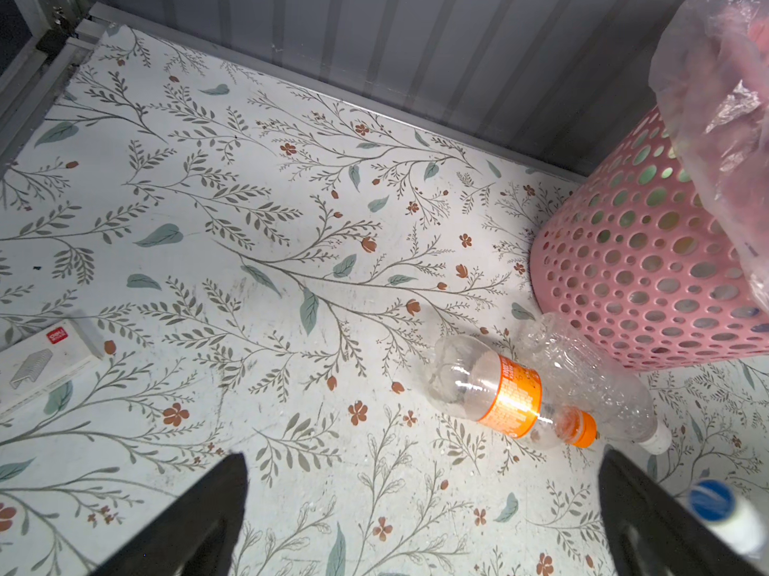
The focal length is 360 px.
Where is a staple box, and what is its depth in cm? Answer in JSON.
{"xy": [29, 370], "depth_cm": 21.6}
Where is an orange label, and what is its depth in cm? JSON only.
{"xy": [507, 391], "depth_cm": 28.2}
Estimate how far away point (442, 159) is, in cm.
45.3
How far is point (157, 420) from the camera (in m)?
0.241
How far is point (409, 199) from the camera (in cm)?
40.5
